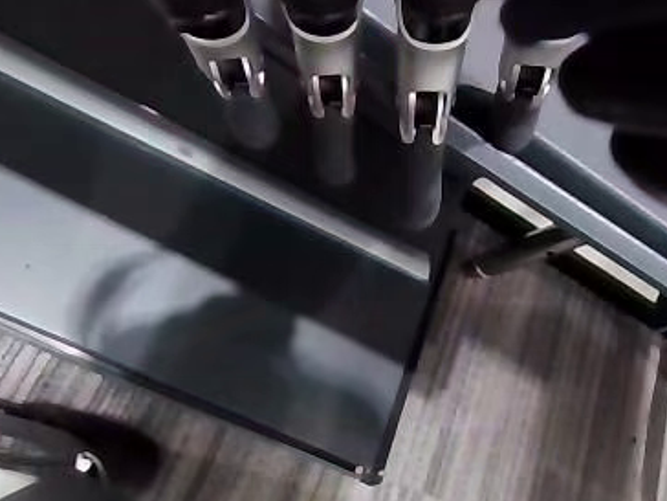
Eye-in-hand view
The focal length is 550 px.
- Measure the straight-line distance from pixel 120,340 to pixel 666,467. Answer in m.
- Approximately 0.790 metres
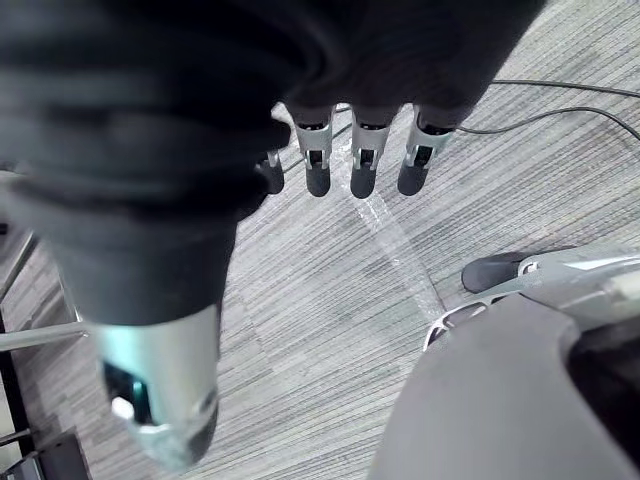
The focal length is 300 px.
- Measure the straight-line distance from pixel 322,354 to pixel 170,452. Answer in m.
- Approximately 0.604 metres
